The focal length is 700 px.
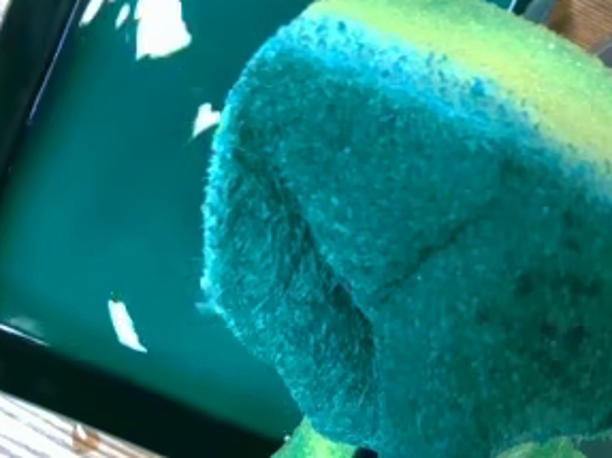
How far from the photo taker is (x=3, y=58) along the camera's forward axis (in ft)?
0.95

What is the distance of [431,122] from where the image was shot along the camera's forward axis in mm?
60

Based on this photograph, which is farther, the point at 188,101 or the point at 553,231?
the point at 188,101

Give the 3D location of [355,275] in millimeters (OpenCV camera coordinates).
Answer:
(5, 5, 74)

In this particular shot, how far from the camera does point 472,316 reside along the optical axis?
67 millimetres

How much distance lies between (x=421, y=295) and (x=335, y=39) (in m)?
0.03

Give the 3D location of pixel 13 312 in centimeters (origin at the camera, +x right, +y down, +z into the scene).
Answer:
(-13.1, 3.8, 34.1)

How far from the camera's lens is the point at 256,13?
31.1cm

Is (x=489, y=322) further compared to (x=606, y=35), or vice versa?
(x=606, y=35)

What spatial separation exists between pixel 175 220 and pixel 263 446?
114 mm

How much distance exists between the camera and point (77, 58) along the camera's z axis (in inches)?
12.59

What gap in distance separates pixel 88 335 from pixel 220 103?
124 millimetres

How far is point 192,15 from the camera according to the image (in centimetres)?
31.3

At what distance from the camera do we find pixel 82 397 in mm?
322

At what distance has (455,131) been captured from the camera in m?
0.06

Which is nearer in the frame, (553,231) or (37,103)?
(553,231)

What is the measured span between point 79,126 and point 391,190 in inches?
11.13

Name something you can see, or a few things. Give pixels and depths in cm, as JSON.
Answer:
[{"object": "sponge", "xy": [482, 254], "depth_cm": 6.4}]
